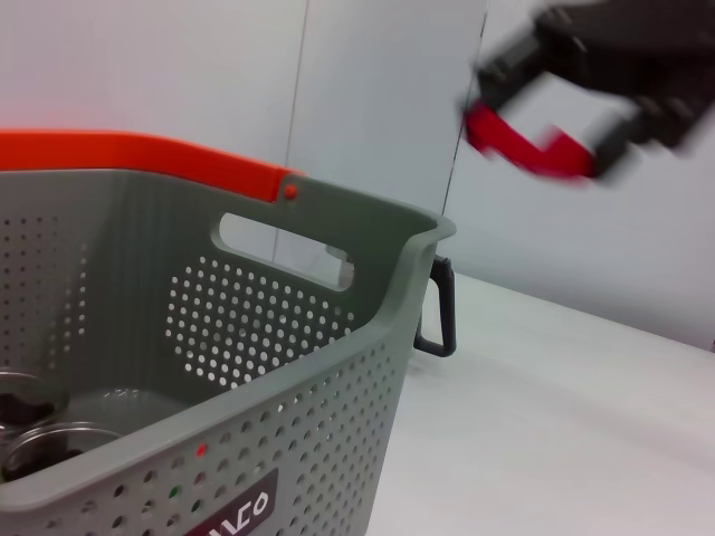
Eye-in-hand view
The distance between the lens and point <604, 479> is 52 centimetres.
For point <17, 371> versus point <565, 296>, closer to the camera is point <17, 371>.
The distance between the lens and point <570, 363> is 73 centimetres.
The depth of point <479, 209> is 98 centimetres.
